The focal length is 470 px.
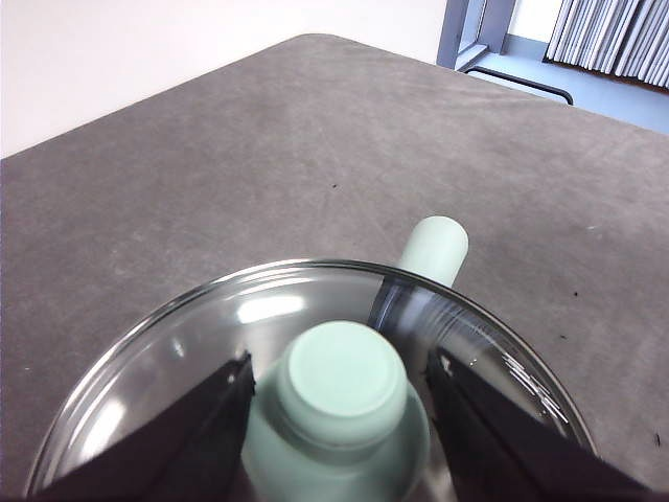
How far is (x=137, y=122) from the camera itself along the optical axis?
0.546 meters

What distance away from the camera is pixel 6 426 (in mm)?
281

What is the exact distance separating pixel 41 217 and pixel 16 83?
0.147 m

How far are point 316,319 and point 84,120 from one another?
1.569ft

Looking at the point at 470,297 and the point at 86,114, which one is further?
the point at 86,114

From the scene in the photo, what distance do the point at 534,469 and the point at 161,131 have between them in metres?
0.546

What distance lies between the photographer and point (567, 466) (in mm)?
71

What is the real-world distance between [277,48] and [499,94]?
34.1cm

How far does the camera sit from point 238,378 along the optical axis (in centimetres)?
10.6

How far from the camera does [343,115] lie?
0.595 meters

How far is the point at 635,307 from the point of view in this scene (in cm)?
38.6

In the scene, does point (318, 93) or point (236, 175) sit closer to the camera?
point (236, 175)

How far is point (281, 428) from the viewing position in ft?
0.359

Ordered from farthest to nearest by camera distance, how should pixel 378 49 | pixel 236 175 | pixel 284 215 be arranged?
pixel 378 49, pixel 236 175, pixel 284 215

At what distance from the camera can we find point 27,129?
0.487 metres

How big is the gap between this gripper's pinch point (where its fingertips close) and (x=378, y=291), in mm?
58

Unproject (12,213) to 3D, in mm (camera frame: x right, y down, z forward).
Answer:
(-290, -33, 418)

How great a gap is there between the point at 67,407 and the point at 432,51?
51.77 inches

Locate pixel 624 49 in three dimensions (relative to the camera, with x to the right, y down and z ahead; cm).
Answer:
(155.9, -111.7, 263.2)

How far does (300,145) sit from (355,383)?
45.6 cm

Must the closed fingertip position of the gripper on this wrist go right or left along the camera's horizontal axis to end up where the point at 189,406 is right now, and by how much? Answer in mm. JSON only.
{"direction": "left", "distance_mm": 29}

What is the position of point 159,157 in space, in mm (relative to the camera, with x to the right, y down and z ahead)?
(-192, -99, 499)

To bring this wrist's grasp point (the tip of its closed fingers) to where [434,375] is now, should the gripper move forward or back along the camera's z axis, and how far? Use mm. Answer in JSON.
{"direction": "back", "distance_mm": 21}

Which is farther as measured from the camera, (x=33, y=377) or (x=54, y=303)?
(x=54, y=303)

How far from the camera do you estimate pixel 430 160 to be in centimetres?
53.1

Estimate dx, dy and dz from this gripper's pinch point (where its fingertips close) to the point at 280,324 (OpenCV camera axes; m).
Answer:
(-0.024, 0.001, 0.050)

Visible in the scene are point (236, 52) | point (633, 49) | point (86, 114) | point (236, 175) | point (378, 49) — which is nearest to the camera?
point (236, 175)
